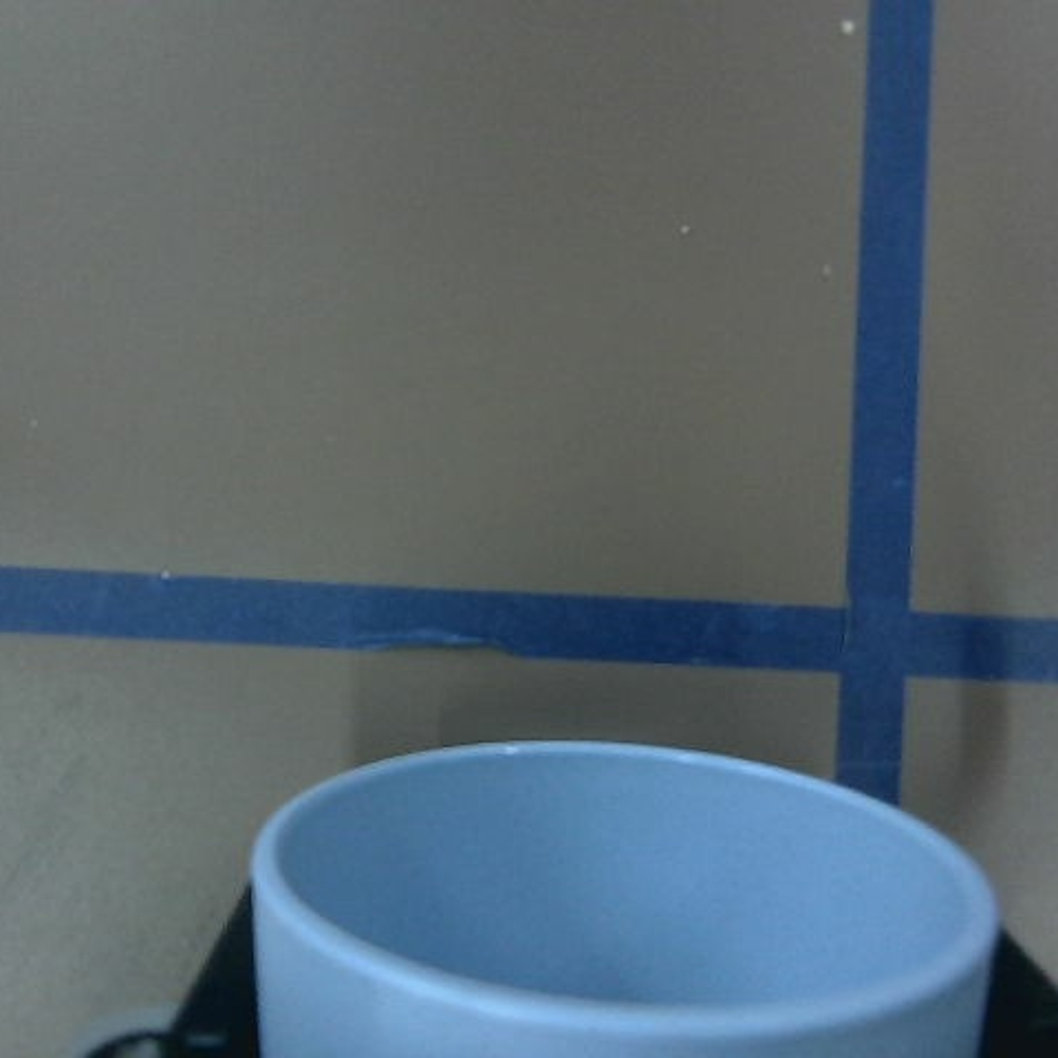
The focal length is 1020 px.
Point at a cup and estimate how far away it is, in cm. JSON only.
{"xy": [510, 898], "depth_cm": 13.6}
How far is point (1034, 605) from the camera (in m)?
0.153
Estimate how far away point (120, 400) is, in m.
0.151
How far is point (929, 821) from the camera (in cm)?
15.3
